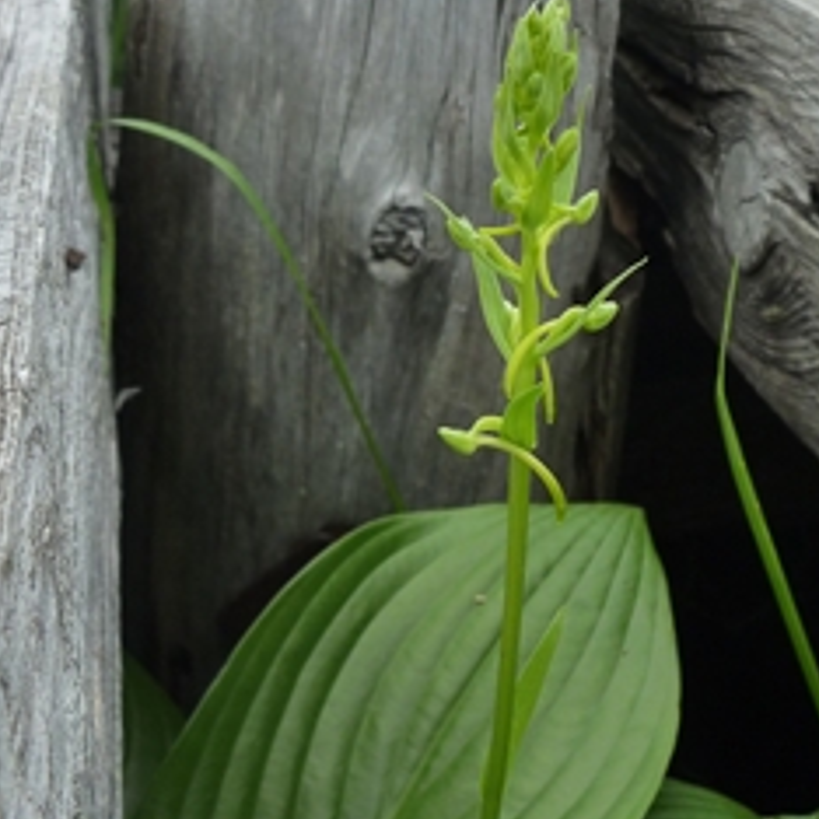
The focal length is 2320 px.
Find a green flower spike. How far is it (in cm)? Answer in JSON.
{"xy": [533, 236], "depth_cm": 45.4}
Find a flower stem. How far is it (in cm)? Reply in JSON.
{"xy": [491, 810], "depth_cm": 48.4}
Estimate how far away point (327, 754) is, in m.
0.66
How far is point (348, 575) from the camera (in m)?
0.68
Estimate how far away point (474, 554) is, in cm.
68.2
